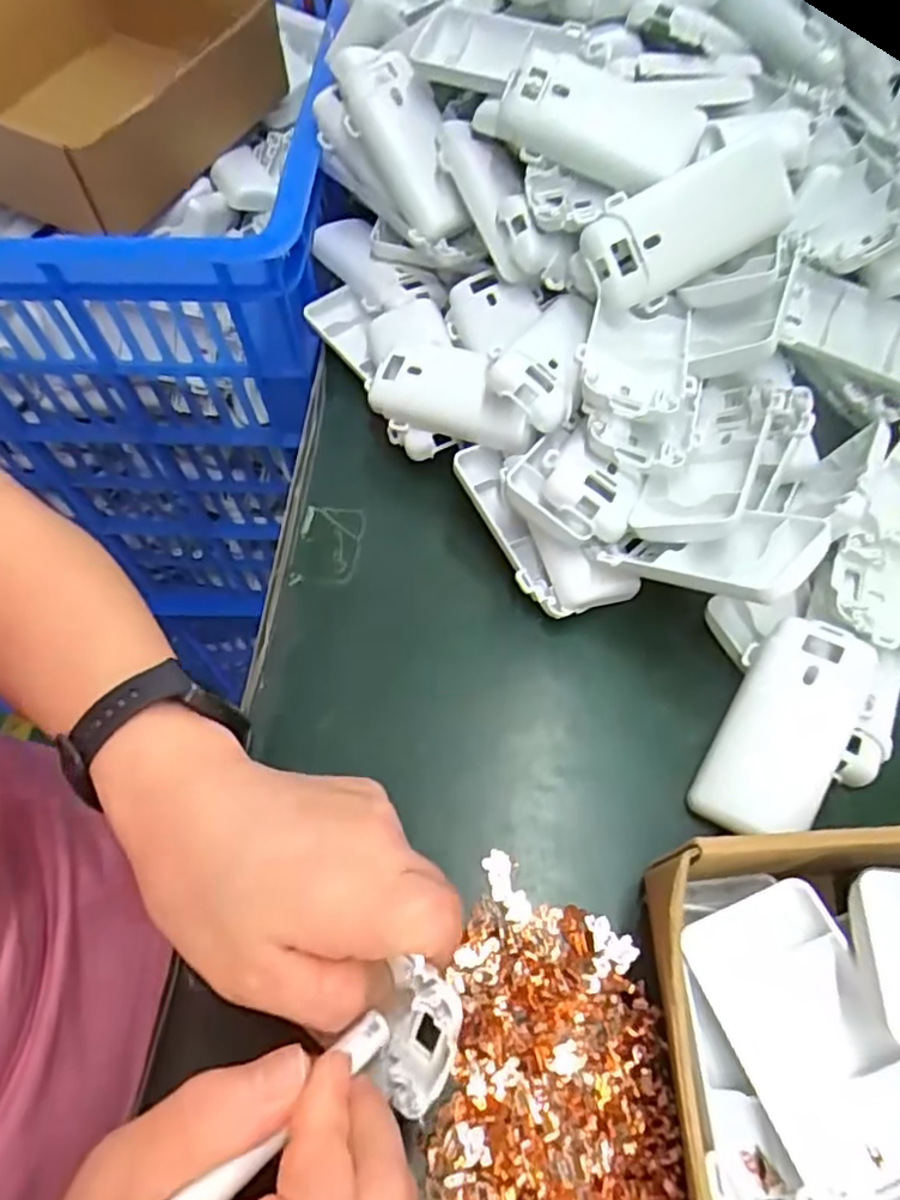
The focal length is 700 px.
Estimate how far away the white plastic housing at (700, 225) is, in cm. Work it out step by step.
Edges: (591, 276), (787, 169)
Actual span ~ 10.2 cm
Span in pixels = sqrt((787 - 591)**2 + (276 - 169)**2) = 223 px
Distance from the camera = focal length * actual span / span in pixels = 700 * 10.2 / 223 = 32.0 cm
